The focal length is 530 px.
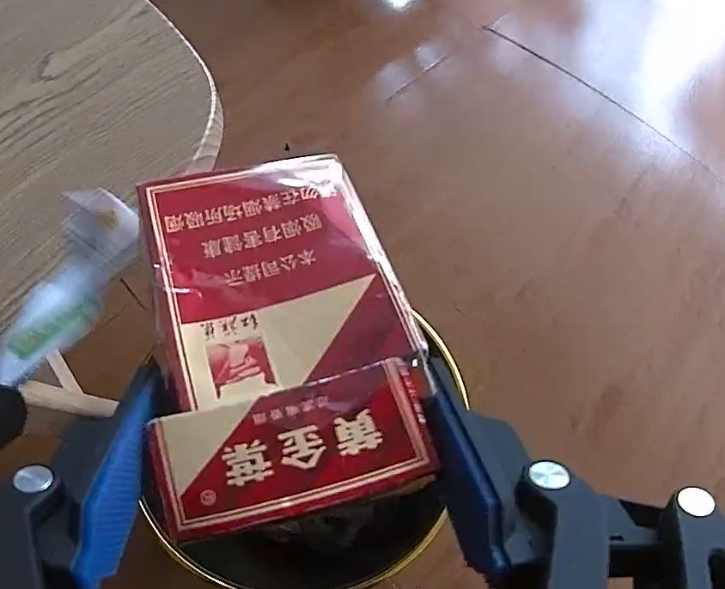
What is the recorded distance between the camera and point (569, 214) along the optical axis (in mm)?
751

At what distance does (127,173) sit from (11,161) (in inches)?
3.13

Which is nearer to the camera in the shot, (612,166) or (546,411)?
(546,411)

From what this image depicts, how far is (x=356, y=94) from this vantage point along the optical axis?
0.859 metres

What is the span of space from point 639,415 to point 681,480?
114mm

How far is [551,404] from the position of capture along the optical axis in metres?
0.631

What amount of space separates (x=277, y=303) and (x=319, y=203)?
0.105 feet

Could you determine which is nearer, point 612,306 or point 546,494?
point 546,494

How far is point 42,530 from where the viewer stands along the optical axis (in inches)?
2.60

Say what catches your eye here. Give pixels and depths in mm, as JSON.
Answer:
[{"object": "red carton", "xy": [280, 320], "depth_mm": 117}, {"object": "black bin", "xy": [399, 552], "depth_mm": 352}]

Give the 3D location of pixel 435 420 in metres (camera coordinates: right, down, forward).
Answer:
(0.015, 0.026, 0.107)

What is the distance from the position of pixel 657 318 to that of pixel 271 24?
2.926 ft

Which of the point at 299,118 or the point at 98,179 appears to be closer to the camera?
the point at 98,179

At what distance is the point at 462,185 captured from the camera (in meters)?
0.774

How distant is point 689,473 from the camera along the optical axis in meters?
0.582

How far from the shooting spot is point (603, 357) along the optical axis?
0.655 metres

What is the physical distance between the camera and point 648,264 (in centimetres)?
71.4

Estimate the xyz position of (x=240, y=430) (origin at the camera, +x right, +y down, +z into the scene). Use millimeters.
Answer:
(-24, 28, 102)
